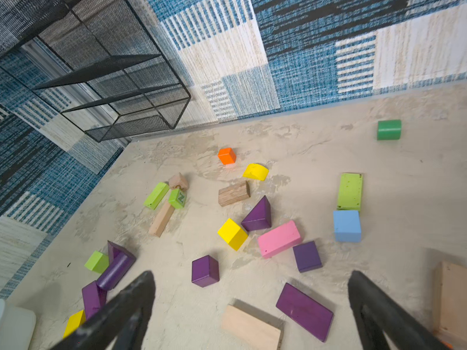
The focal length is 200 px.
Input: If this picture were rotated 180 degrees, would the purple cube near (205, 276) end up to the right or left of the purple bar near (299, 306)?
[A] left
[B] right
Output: B
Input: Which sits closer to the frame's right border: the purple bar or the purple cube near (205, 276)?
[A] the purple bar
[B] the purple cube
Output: A
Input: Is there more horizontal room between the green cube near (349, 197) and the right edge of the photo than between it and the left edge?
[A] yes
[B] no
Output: B
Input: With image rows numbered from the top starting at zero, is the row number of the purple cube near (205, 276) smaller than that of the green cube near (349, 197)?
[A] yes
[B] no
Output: B
